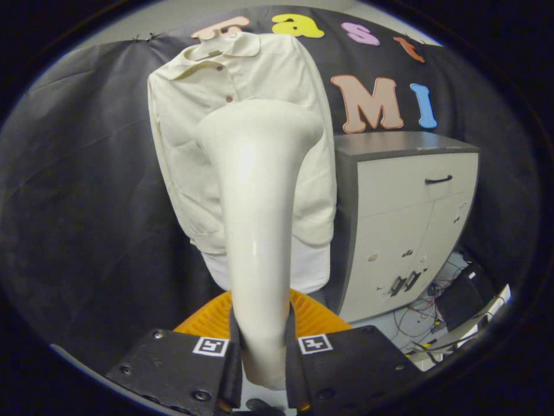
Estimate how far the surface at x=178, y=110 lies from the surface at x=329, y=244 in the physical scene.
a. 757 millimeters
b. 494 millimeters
b. 494 millimeters
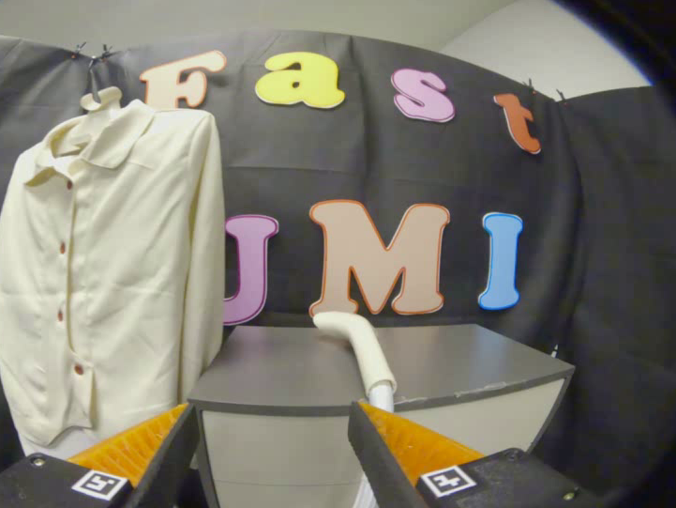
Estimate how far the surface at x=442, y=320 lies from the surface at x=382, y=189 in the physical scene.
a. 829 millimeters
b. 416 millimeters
b. 416 millimeters
